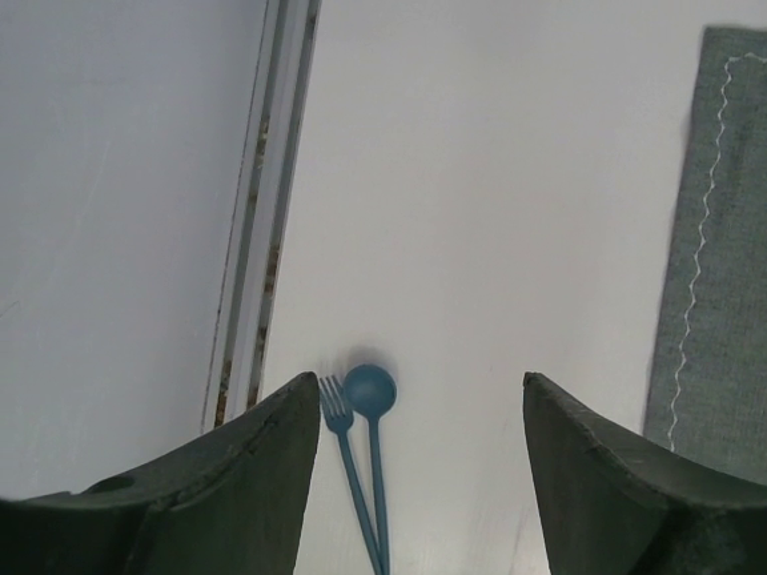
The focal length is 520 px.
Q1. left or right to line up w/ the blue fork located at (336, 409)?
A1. left

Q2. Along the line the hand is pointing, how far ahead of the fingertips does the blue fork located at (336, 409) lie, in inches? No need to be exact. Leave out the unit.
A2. 5

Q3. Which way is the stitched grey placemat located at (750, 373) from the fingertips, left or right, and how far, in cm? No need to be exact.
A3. 25 to the right

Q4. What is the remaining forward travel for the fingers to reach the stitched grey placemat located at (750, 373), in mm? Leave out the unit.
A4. 137

